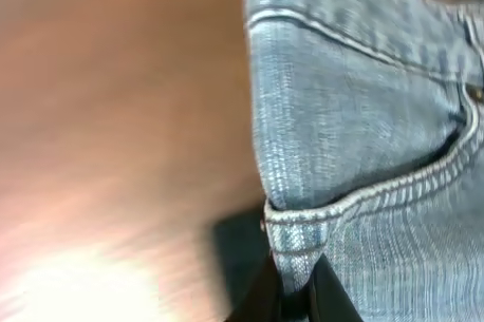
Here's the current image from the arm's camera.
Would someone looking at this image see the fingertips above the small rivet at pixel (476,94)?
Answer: No.
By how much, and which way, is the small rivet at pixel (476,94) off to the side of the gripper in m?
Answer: Approximately 0.153 m right.
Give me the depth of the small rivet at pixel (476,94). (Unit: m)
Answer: About 0.283 m from the camera.
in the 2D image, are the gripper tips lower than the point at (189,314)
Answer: No.
